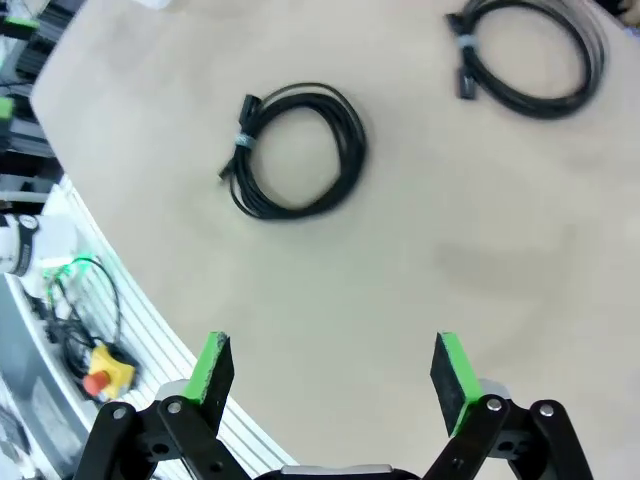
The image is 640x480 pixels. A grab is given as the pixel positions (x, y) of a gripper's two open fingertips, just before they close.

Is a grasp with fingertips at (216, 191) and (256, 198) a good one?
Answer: No

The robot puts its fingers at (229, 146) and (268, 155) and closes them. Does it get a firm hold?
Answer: Yes

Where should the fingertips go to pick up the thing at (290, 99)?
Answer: [[246, 224], [272, 180]]

